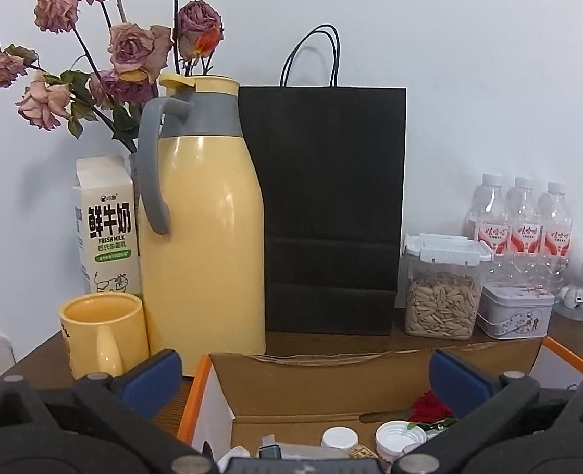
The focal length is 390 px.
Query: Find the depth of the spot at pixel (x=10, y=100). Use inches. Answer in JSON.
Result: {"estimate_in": 24.4}
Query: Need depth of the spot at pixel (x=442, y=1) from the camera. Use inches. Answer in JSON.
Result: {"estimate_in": 20.8}
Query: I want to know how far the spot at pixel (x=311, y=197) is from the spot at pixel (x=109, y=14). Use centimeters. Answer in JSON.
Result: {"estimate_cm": 51.4}
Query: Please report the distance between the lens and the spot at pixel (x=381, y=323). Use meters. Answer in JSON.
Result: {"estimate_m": 0.508}
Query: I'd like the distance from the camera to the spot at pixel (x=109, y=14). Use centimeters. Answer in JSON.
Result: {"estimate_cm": 57.2}
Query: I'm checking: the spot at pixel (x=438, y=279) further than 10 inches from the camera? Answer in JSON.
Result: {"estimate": true}
